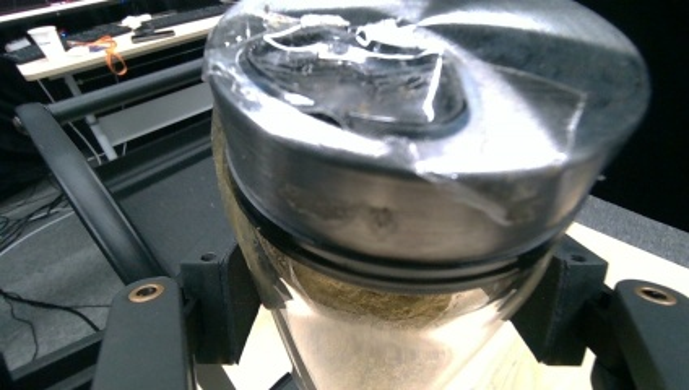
Between the spot at pixel <44, 278> and the spot at pixel <571, 303>, the one lying at greater depth is the spot at pixel <44, 278>.
A straight line from the spot at pixel <20, 228> to the spot at pixel <44, 278> would be 0.49 metres long.
The depth of the spot at pixel <613, 203> is 1.34 metres.
Between the spot at pixel <595, 343> and the spot at pixel <31, 26>, the one lying at greater depth is the spot at pixel <31, 26>.
In camera coordinates, the spot at pixel <20, 228> has a depth of 1.72 metres.
